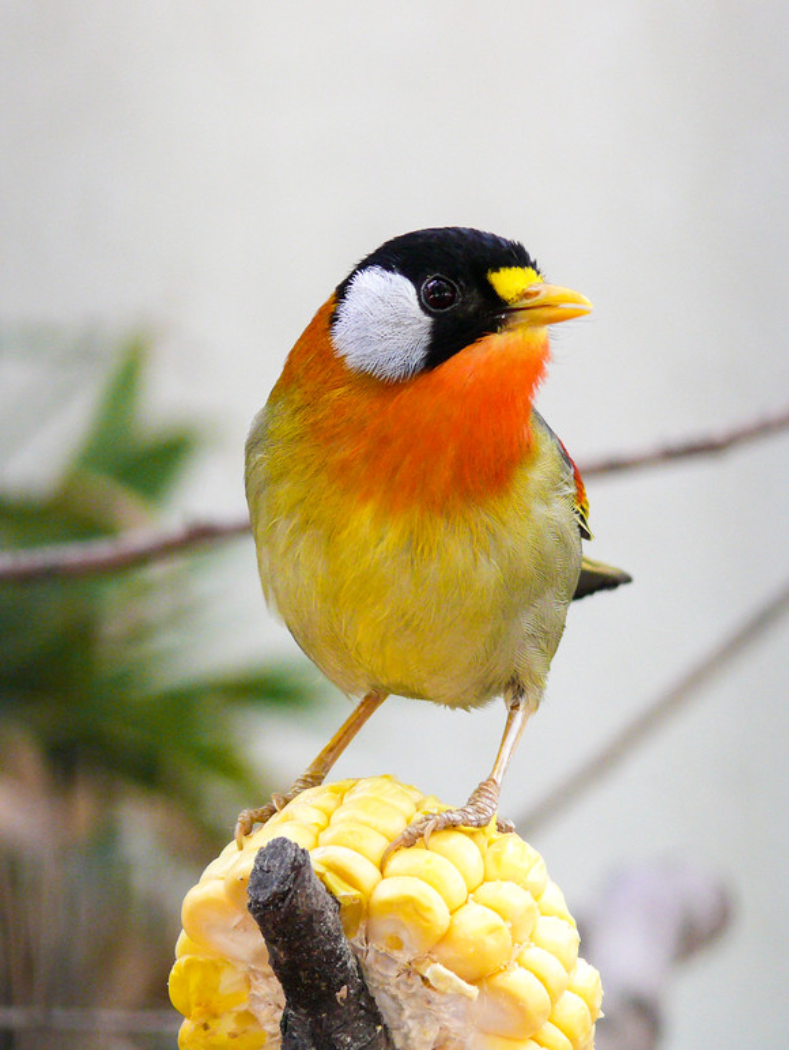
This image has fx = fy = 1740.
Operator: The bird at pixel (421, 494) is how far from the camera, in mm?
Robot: 241 mm
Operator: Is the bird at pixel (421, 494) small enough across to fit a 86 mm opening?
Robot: Yes
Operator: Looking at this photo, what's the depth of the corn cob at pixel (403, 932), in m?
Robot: 0.200 m
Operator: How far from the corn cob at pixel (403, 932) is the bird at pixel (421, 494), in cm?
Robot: 6.6 cm
